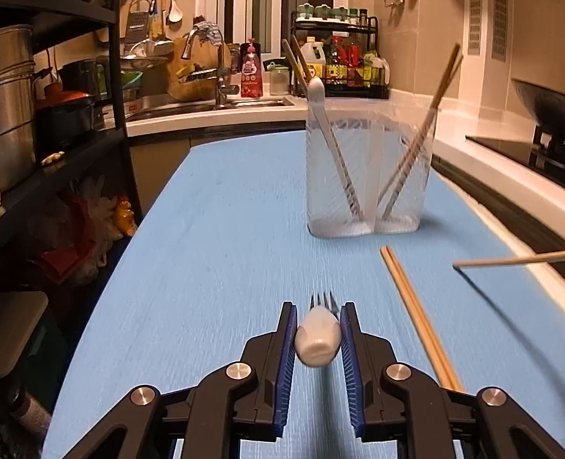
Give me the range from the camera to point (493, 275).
About 27.6 cm.
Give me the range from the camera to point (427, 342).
About 21.1 cm.
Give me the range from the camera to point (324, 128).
About 30.5 cm.
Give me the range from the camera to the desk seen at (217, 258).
About 33.1 cm.
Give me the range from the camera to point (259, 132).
About 96.0 cm.
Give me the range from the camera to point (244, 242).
About 35.8 cm.
